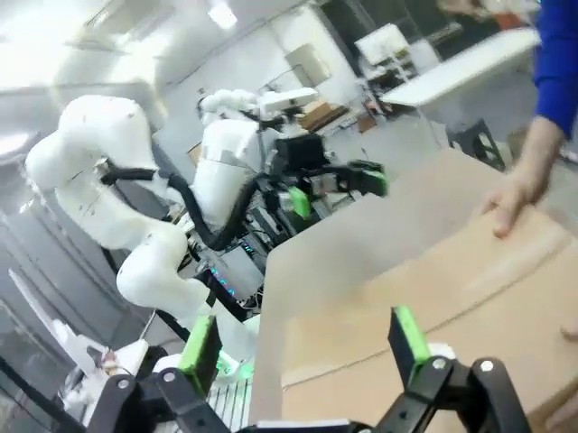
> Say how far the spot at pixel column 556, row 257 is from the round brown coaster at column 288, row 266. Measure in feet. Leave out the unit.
no round brown coaster visible
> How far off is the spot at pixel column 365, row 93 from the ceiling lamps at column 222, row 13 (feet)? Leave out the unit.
8
